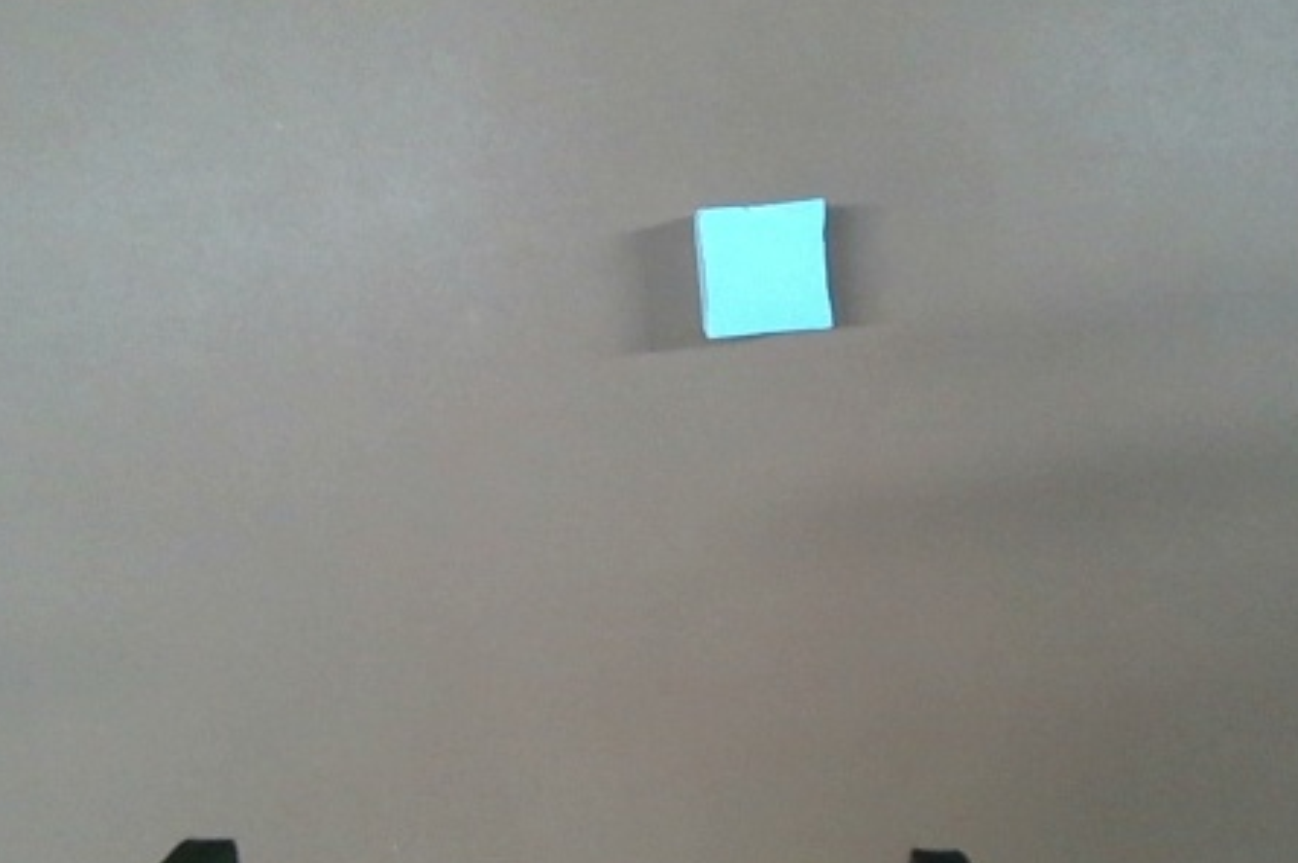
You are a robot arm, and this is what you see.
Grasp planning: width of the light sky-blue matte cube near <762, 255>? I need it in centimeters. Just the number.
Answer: 5.7
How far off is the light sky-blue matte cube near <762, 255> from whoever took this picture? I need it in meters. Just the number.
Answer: 0.525
